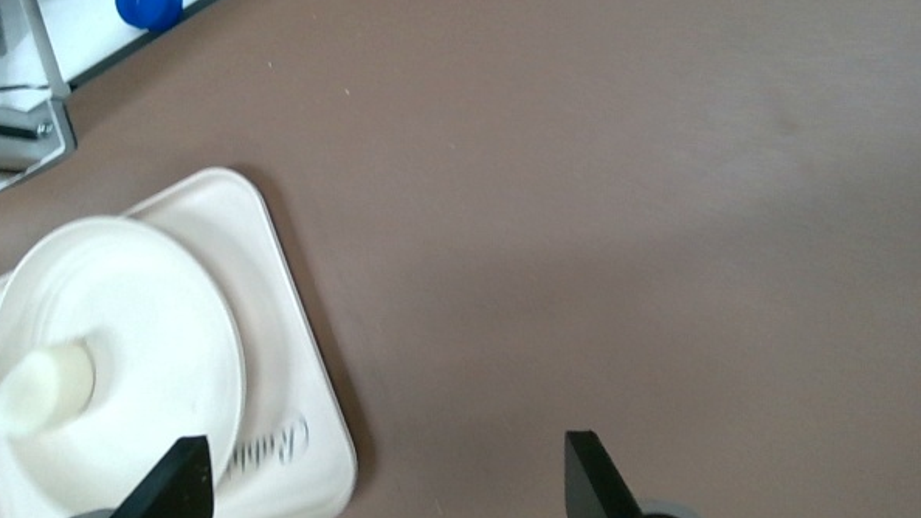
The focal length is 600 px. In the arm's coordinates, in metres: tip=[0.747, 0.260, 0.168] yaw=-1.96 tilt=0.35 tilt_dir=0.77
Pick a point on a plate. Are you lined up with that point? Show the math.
Plate: pixel (109, 284)
Going straight down, the gripper lands at: (508, 340)
Offset right in the picture ~ -0.270 m
Offset up in the picture ~ 0.028 m
Picture right, in the arm's axes = (cos(yaw), sin(yaw)) = (cos(-1.96), sin(-1.96)) = (-0.379, -0.925)
Picture up, in the arm's axes = (-sin(yaw), cos(yaw)) = (0.925, -0.379)
Move = offset right * picture right + offset up * picture up = -0.270 * (-0.379, -0.925) + 0.028 * (0.925, -0.379) = (0.128, 0.239) m
Goal = tip + move = (0.747, 0.260) + (0.128, 0.239) = (0.875, 0.499) m
Distance to move = sqrt(0.128**2 + 0.239**2) = 0.271 m
Lined up (within 0.02 m)? 0.271 >= 0.02, so no
